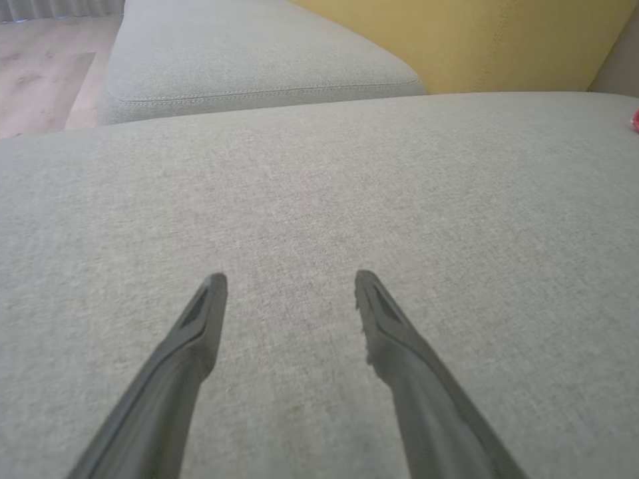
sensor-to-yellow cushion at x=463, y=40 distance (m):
0.57
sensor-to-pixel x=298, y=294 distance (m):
0.15
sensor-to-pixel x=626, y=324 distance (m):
0.16
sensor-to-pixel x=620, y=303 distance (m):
0.16
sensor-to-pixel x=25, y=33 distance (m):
2.04
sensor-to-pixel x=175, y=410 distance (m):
0.06
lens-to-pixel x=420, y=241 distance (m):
0.18
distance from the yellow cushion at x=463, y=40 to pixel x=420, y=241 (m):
0.54
